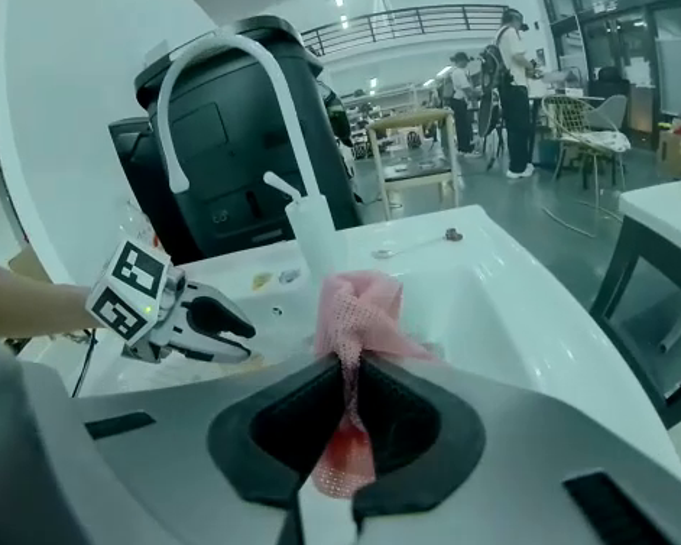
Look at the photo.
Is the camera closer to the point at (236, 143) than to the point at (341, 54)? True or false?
true

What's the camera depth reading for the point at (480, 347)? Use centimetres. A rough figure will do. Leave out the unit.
22

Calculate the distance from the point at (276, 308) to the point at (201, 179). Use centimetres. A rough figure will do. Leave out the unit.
49

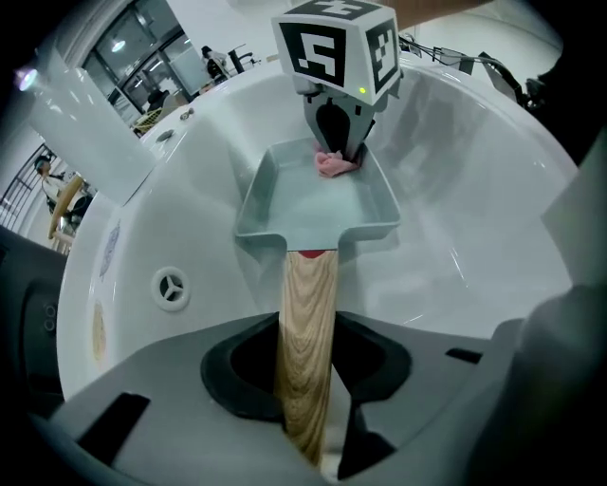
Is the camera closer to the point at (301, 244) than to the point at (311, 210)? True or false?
true

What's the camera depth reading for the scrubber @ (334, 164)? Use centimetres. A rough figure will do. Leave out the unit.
19

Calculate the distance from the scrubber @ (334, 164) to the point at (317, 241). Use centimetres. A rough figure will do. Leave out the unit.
14

